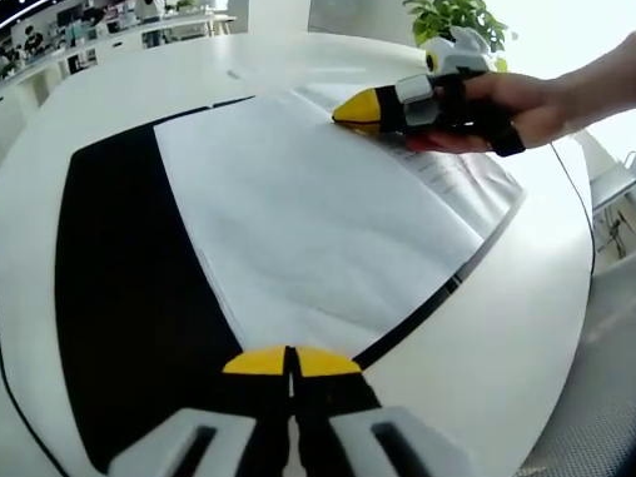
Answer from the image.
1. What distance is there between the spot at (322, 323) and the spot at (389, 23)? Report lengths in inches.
It's about 122.4 inches.
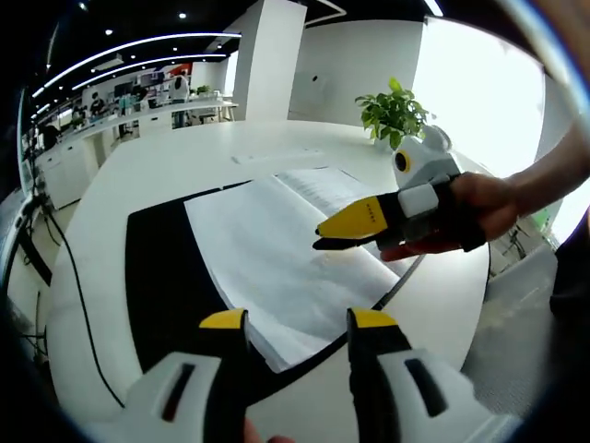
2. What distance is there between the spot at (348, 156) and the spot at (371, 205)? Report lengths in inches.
It's about 21.1 inches.
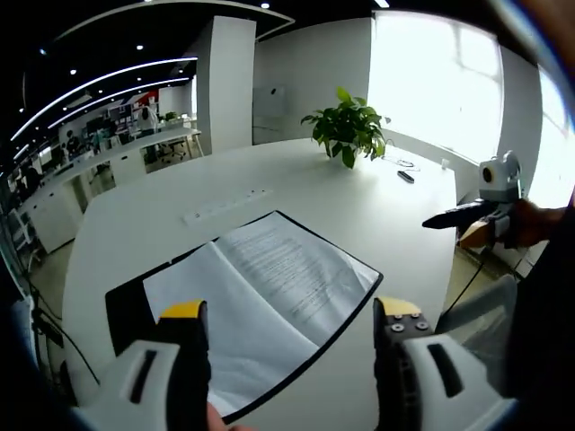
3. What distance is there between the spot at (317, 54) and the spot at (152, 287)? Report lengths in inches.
It's about 127.5 inches.
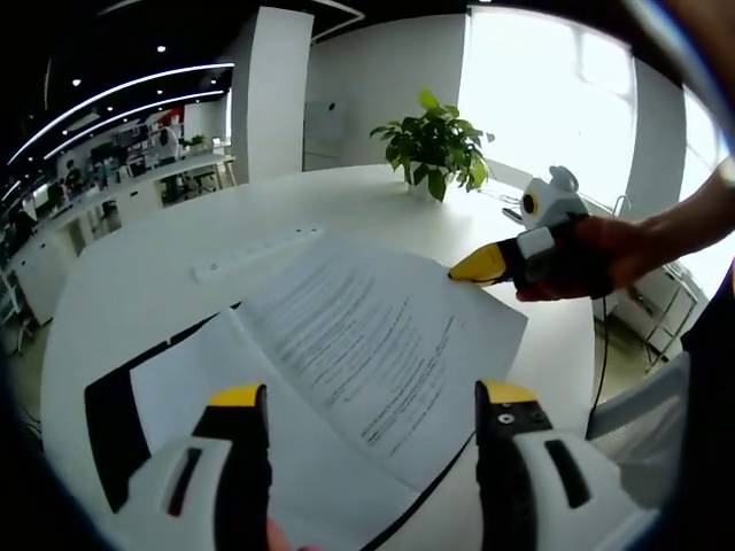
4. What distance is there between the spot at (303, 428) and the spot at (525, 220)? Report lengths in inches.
It's about 12.8 inches.
